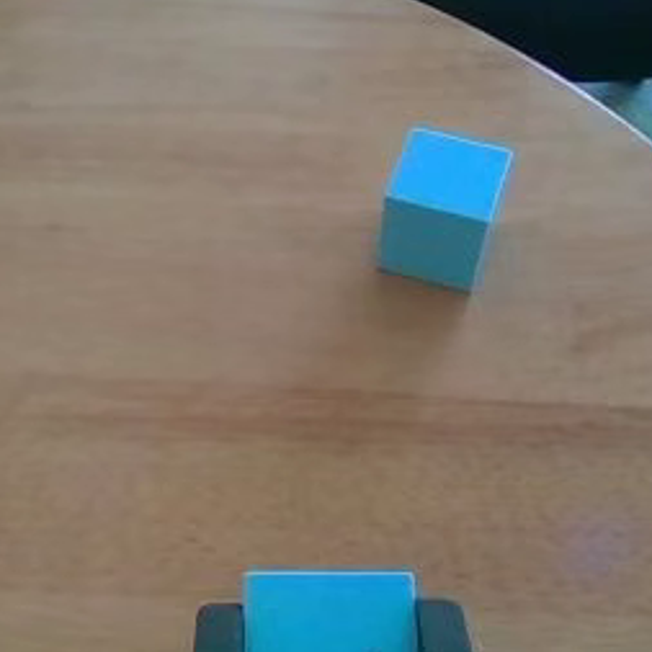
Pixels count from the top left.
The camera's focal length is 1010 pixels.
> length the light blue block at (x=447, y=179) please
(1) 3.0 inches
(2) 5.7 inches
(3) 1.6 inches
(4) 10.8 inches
(3) 1.6 inches
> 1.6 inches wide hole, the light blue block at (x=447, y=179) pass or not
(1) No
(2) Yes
(2) Yes
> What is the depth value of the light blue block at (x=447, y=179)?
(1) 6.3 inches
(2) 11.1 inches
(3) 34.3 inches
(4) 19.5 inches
(2) 11.1 inches
